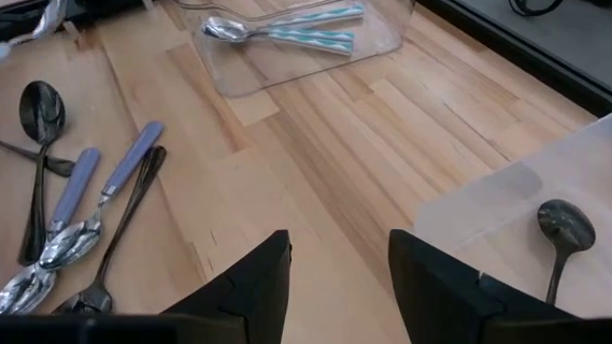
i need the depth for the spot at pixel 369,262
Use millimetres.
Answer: Approx. 263 mm
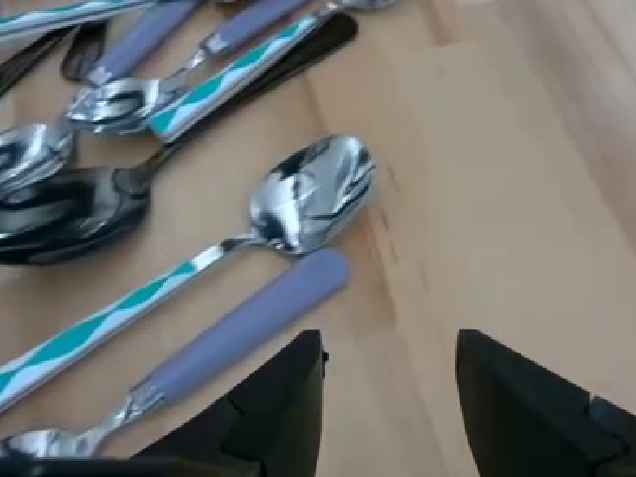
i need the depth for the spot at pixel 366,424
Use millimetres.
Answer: Approx. 191 mm
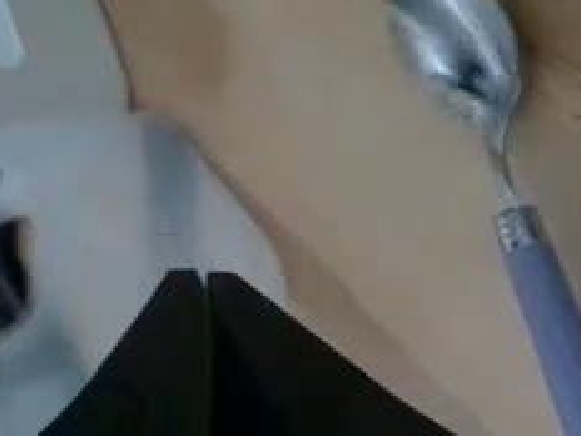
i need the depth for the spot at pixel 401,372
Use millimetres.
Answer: Approx. 275 mm
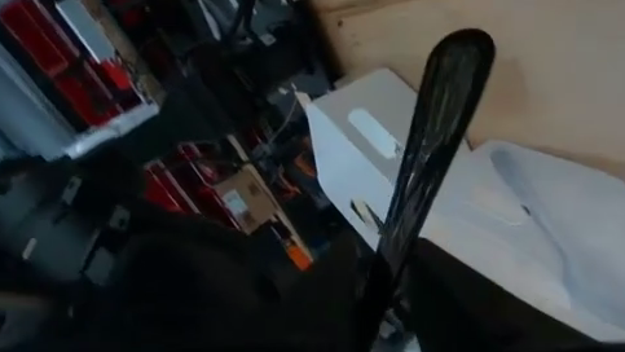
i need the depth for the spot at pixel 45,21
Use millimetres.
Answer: Approx. 2891 mm
